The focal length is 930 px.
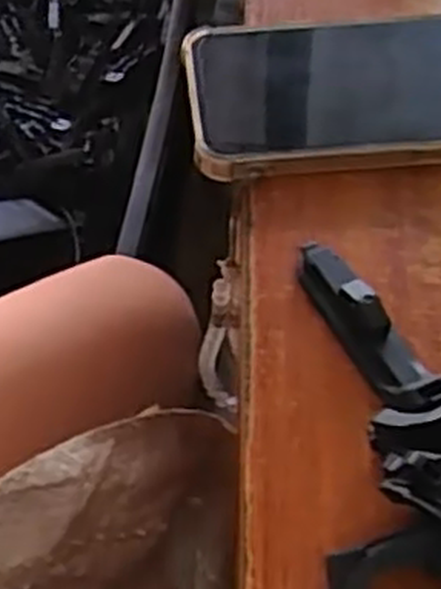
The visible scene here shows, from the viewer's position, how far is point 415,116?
37.6 centimetres

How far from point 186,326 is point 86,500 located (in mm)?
160

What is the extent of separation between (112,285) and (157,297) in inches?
0.92

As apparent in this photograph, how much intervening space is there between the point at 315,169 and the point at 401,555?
0.156 metres

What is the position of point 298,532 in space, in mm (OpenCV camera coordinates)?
(23, 69, 275)

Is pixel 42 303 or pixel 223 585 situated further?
pixel 42 303

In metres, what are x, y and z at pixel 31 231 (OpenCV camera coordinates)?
(-0.150, -0.050, 0.732)

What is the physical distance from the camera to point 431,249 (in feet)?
1.122

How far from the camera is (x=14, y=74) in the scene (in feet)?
2.953

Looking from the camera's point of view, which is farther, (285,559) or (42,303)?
(42,303)

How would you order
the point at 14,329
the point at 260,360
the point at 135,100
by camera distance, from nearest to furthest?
the point at 260,360
the point at 14,329
the point at 135,100

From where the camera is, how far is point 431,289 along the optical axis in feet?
1.090

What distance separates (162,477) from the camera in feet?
1.115

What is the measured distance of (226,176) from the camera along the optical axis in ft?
1.161

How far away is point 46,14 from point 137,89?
0.154 meters

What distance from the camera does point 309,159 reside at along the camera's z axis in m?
0.356

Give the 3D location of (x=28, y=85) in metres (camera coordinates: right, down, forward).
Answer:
(-0.188, -0.205, 0.895)

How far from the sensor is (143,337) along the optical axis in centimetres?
46.1

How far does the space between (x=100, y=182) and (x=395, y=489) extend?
0.580 metres

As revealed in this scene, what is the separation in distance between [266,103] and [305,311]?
9.4cm

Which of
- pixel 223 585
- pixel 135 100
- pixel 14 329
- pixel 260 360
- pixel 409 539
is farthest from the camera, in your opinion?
pixel 135 100

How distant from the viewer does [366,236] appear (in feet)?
1.131

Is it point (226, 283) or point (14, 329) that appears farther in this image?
point (14, 329)
